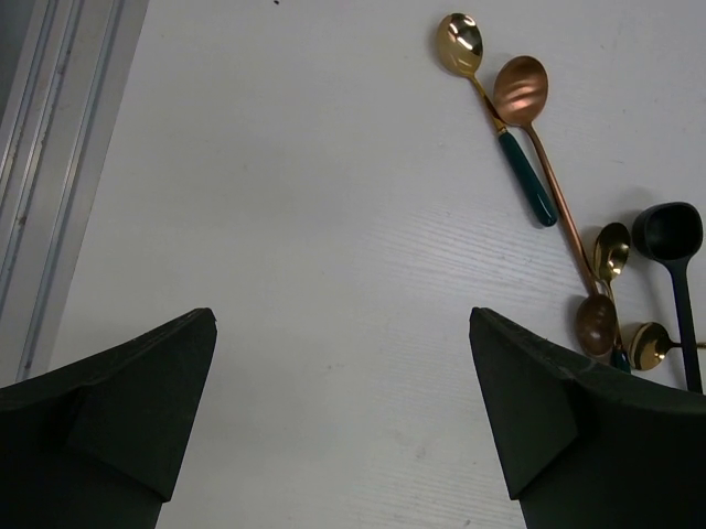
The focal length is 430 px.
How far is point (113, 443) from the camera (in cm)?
8.9
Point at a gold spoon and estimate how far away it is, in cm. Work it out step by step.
Location: (651, 344)
Endpoints: (630, 361), (667, 330)
Size in the image = sqrt((667 - 630)**2 + (361 - 330)**2) = 48 px
Actual size ~ 4.0 cm
Depth = focal length * actual size / size in the image = 430 * 4.0 / 48 = 35.8 cm
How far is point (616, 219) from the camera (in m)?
0.352
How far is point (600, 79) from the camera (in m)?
0.358
